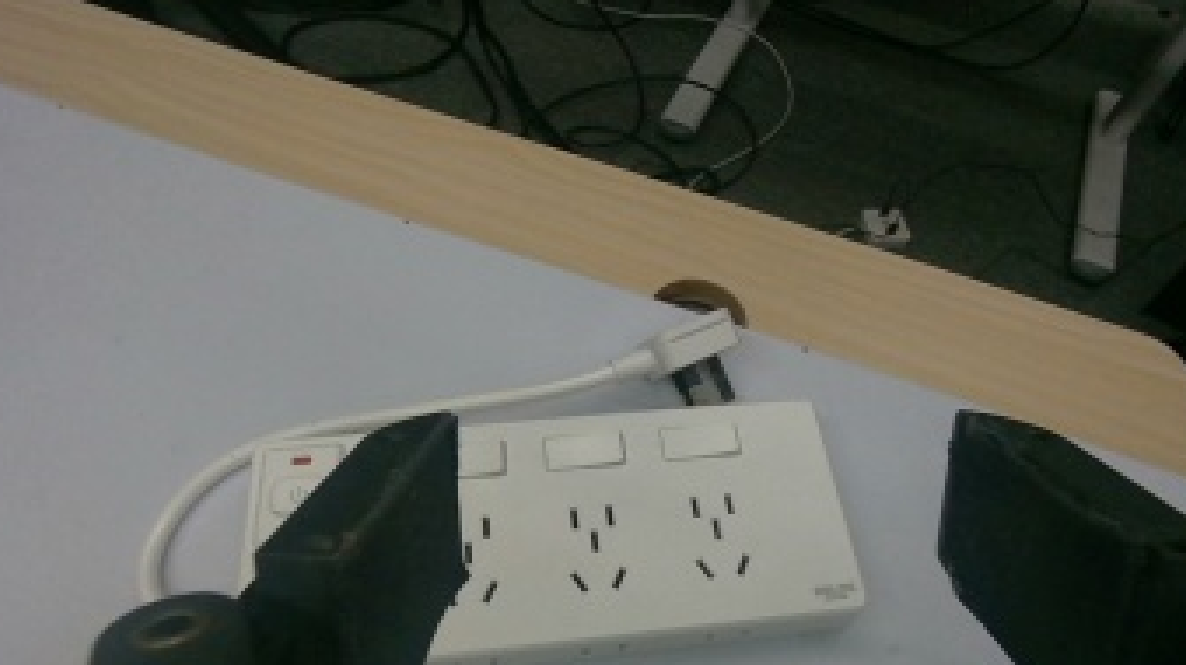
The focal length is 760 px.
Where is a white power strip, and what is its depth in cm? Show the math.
Location: (655, 530)
Edges: (621, 413), (647, 649)
Size in the image = sqrt((647 - 621)**2 + (649 - 413)**2) = 237 px
Actual size ~ 8.8 cm
Depth = focal length * actual size / size in the image = 760 * 8.8 / 237 = 28.2 cm
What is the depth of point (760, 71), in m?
1.435
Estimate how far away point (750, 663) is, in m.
0.275
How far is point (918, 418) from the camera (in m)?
0.331
